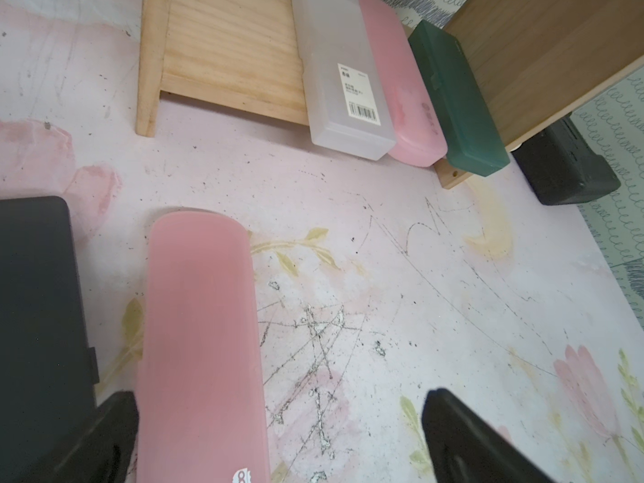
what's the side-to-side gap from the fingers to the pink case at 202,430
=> 4.5 centimeters left
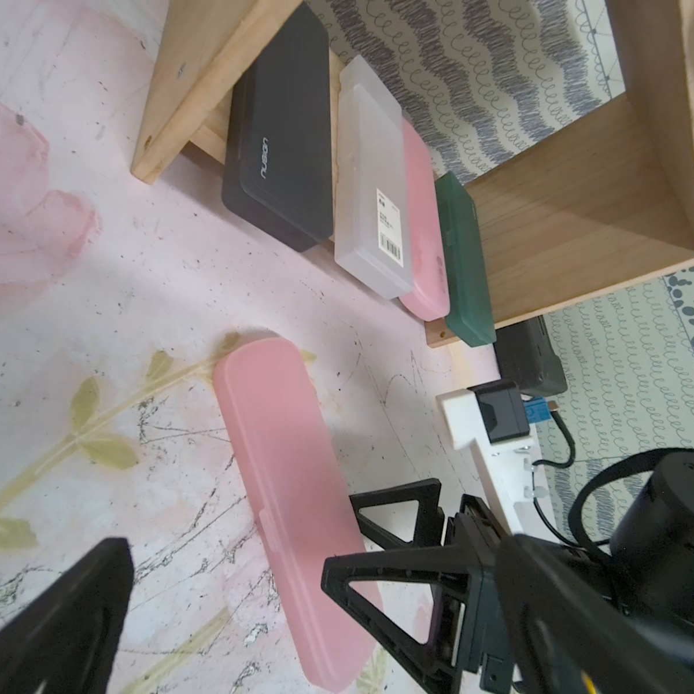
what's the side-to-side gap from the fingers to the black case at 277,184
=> 2.1 centimeters left
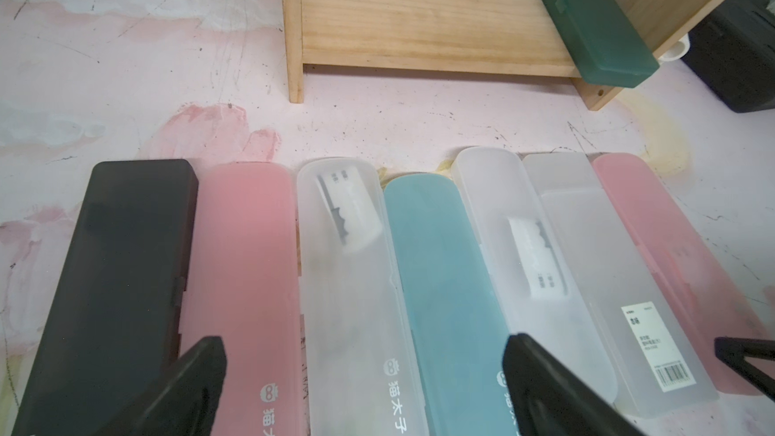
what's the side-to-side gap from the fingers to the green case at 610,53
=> 25.2 centimeters right
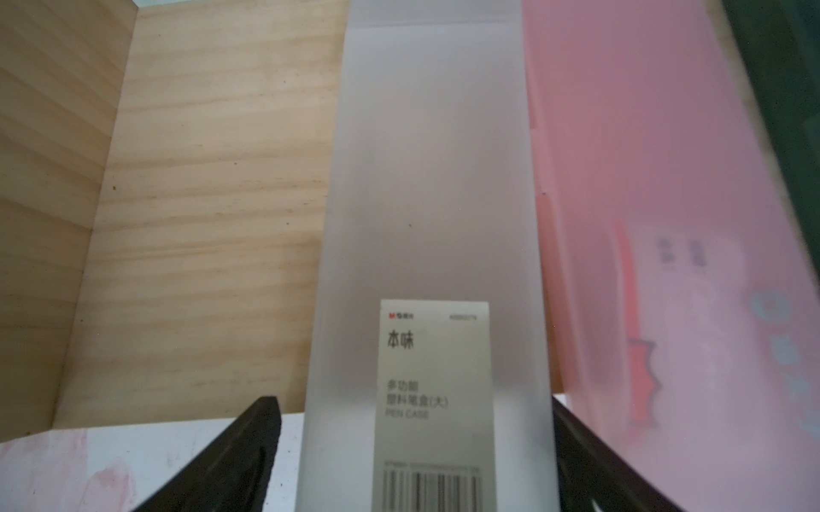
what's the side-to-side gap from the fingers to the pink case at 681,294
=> 8.8 centimeters right
